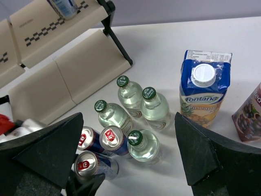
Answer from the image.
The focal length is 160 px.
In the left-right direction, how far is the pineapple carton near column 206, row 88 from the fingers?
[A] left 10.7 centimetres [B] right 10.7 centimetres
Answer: B
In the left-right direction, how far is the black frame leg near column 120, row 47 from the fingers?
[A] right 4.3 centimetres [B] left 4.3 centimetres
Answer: B
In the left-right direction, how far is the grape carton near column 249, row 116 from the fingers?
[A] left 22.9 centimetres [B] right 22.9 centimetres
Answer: B
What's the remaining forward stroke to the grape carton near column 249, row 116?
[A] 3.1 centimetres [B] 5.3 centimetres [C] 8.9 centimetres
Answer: C
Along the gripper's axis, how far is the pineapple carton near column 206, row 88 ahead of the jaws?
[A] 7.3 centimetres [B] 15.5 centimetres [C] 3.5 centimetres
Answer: A
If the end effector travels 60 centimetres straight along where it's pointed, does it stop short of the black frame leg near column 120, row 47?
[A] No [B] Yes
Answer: A
